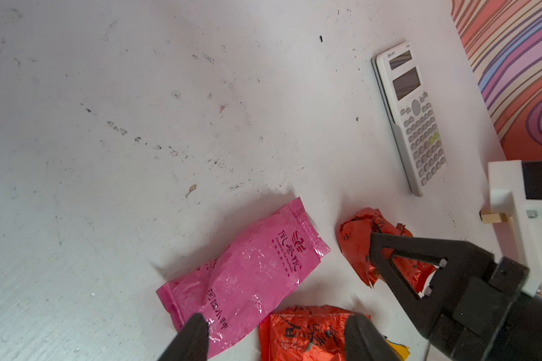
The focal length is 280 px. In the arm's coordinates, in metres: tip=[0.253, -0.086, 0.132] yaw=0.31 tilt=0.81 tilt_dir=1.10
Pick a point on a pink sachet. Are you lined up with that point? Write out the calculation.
Pink sachet: pixel (236, 288)
Where the gripper would land, going straight down: (171, 261)
Gap right in the picture ≈ 0.034 m
Gap up in the picture ≈ -0.016 m
Picture right, in the arm's axes = (cos(yaw), sin(yaw)) = (cos(0.31), sin(0.31)) = (0.952, 0.305)
Picture up, in the arm's axes = (-sin(yaw), cos(yaw)) = (-0.305, 0.952)
Move = gap right × picture right + gap up × picture up = 0.034 × (0.952, 0.305) + (-0.016) × (-0.305, 0.952) = (0.037, -0.005) m
New position = tip + move = (0.253, -0.086) + (0.037, -0.005) = (0.290, -0.091) m
Length of the move = √(0.037² + (-0.005)²) = 0.037 m
Lined up (within 0.02 m)? 0.037 ≥ 0.02, so no
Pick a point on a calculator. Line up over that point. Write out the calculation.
Calculator: pixel (405, 95)
Where the gripper would land, going straight down: (171, 261)
Gap right in the picture ≈ 0.265 m
Gap up in the picture ≈ 0.150 m
Picture right, in the arm's axes = (cos(yaw), sin(yaw)) = (cos(0.31), sin(0.31)) = (0.952, 0.305)
Picture up, in the arm's axes = (-sin(yaw), cos(yaw)) = (-0.305, 0.952)
Move = gap right × picture right + gap up × picture up = 0.265 × (0.952, 0.305) + 0.150 × (-0.305, 0.952) = (0.207, 0.224) m
New position = tip + move = (0.253, -0.086) + (0.207, 0.224) = (0.460, 0.138) m
Length of the move = √(0.207² + 0.224²) = 0.305 m
Already lined up (within 0.02 m)? 0.305 ≥ 0.02, so no
